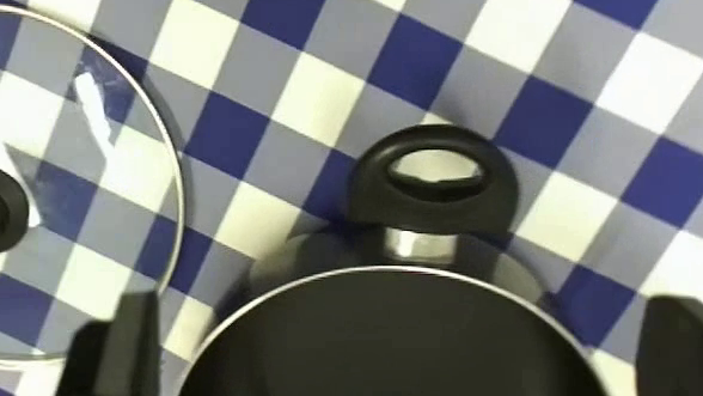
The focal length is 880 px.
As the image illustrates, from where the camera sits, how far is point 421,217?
16.52 inches

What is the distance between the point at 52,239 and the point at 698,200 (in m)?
0.392

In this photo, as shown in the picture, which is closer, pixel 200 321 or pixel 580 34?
pixel 580 34

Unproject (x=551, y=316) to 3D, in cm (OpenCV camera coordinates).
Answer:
(9.5, 5.8, 43.9)

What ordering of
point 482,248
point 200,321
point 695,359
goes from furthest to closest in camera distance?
point 200,321, point 482,248, point 695,359

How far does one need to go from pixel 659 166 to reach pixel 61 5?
0.358 m

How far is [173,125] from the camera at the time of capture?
0.525 meters

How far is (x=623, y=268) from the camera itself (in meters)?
0.548

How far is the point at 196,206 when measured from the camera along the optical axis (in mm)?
541

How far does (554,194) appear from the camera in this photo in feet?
1.752

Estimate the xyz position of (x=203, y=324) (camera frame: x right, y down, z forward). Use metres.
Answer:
(-0.097, 0.083, 0.566)

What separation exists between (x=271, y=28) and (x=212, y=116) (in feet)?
0.209

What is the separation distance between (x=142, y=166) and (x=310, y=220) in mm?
109

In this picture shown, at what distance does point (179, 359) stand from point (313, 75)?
21.0cm

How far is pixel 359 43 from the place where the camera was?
1.665ft

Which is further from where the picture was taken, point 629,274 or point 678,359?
point 629,274

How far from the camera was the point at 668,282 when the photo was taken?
0.551 m

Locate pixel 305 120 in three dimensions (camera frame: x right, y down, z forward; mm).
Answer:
(-28, -46, 522)

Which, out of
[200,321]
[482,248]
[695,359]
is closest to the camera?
[695,359]

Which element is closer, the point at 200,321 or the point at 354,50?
the point at 354,50

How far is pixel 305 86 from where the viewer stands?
0.516 metres

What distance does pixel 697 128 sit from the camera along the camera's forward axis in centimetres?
52.0

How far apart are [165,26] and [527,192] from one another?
0.233 m
